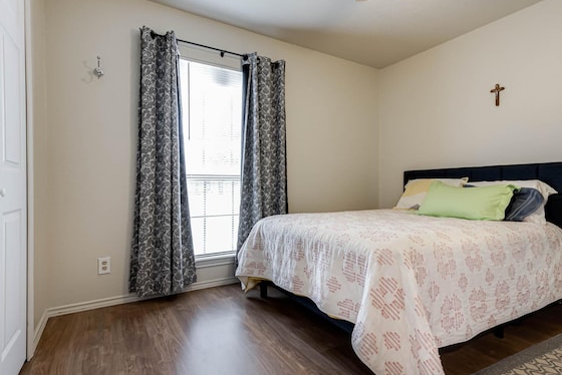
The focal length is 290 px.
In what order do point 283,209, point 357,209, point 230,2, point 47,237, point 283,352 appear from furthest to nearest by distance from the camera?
point 357,209 > point 283,209 > point 230,2 > point 47,237 > point 283,352

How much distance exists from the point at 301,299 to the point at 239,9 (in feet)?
8.21

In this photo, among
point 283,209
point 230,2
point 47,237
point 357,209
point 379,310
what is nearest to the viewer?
point 379,310

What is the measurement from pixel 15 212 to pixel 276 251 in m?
1.53

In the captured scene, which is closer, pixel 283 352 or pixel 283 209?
pixel 283 352

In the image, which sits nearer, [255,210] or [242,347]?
[242,347]

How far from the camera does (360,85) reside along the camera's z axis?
3891 mm

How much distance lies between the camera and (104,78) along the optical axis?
2297mm

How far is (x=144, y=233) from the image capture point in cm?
234

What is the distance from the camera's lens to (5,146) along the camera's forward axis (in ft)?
4.20

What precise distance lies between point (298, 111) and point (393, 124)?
54.0 inches

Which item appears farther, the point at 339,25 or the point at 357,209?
the point at 357,209

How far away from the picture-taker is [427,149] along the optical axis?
3487 mm

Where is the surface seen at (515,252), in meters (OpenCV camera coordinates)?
(1.41, 0.39, 1.82)

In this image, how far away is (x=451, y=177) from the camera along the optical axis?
123 inches

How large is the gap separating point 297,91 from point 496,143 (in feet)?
6.75

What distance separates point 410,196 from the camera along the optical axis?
10.1 feet

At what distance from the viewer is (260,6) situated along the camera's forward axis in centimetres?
258

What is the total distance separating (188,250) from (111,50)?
5.83ft

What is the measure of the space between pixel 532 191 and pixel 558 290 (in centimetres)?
71

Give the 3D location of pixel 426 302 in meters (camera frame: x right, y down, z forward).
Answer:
(0.67, 0.53, 1.38)

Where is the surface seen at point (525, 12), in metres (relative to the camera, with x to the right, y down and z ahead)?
(2.17, -1.56, 2.66)

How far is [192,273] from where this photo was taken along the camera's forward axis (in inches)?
103
